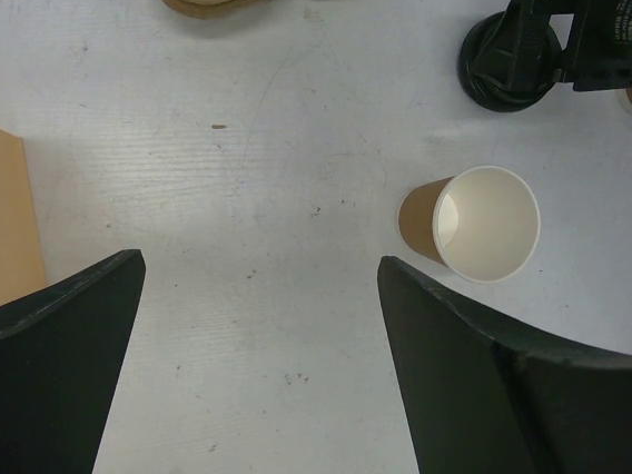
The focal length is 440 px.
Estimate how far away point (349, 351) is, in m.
0.401
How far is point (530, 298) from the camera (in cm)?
43.2
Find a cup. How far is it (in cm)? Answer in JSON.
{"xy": [472, 220], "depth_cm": 41.2}
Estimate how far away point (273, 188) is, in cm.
38.4
